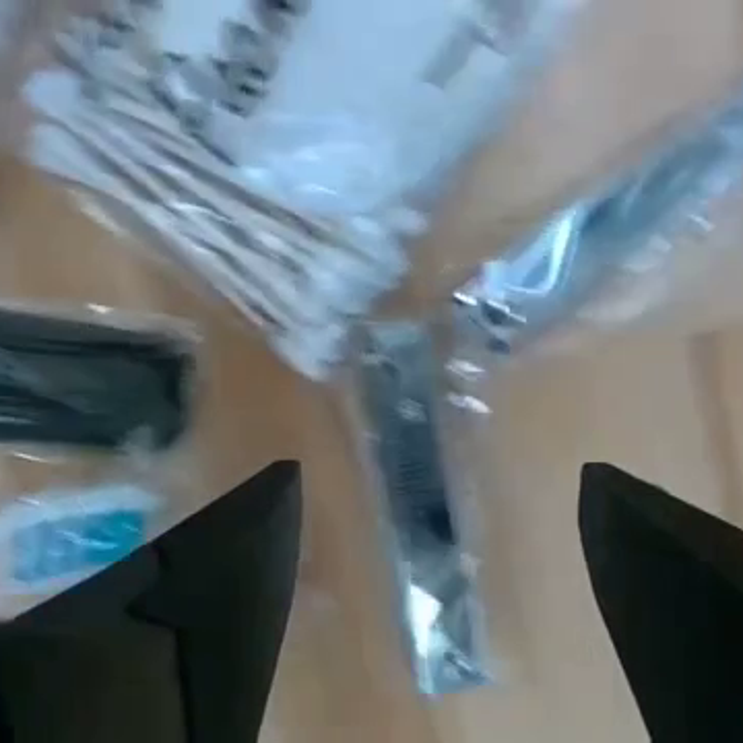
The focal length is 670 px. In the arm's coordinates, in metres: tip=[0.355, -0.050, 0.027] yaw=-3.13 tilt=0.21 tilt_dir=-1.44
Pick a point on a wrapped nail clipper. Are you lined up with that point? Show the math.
Wrapped nail clipper: pixel (411, 506)
Going straight down, the gripper lands at: (430, 434)
Error right in the image ≈ -0.004 m
Error up in the image ≈ -0.017 m
Image right, in the arm's axes = (cos(yaw), sin(yaw)) = (cos(-3.13), sin(-3.13)) = (-1.000, -0.012)
Image up, in the arm's axes = (-sin(yaw), cos(yaw)) = (0.012, -1.000)
Move = error right × image right + error up × image up = -0.004 × (-1.000, -0.012) + (-0.017) × (0.012, -1.000) = (0.004, 0.017) m
Goal = tip + move = (0.355, -0.050) + (0.004, 0.017) = (0.359, -0.033) m
Length of the move = √(0.004² + 0.017²) = 0.017 m
Lined up (within 0.02 m)? 0.017 < 0.02, so yes
